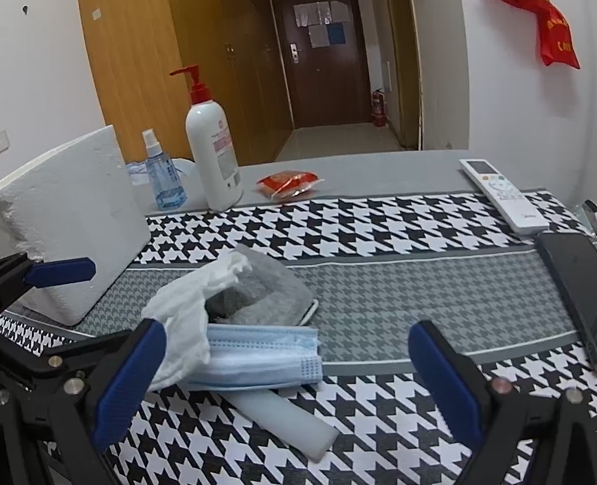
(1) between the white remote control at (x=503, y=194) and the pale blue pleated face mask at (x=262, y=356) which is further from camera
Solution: The white remote control
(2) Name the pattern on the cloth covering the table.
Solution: Houndstooth, in black, white and grey
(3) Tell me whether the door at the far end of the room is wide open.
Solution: No, the door at the far end is closed.
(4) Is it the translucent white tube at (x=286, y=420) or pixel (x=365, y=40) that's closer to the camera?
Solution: The translucent white tube at (x=286, y=420)
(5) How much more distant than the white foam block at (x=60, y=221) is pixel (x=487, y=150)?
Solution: Approx. 35.1 in
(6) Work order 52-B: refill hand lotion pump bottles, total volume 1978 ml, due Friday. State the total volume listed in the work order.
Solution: 1978 ml
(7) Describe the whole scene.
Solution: A table in a room holds a pile with a face mask, a grey cloth and a crumpled white tissue, along with a pump bottle, a spray bottle, a small red packet, a white remote control and a white foam block. Dark gripper fingers with blue pads reach in from the sides. Behind the table are wooden cabinets, a brown door and a red fire extinguisher.
